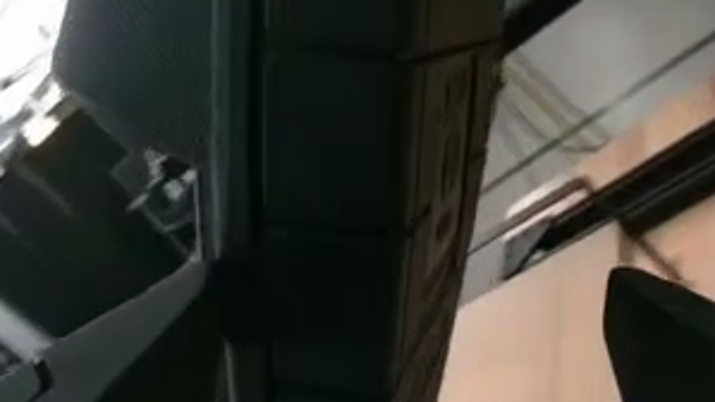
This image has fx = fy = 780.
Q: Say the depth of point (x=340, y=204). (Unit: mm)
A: 103 millimeters
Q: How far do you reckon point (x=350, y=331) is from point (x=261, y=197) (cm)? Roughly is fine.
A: 2 centimeters
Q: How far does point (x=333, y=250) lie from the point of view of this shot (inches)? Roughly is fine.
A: 4 inches
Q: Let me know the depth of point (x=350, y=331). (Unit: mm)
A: 109 millimeters
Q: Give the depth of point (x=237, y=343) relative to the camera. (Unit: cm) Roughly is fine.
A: 11 centimeters
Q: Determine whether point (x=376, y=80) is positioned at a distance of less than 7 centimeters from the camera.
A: No
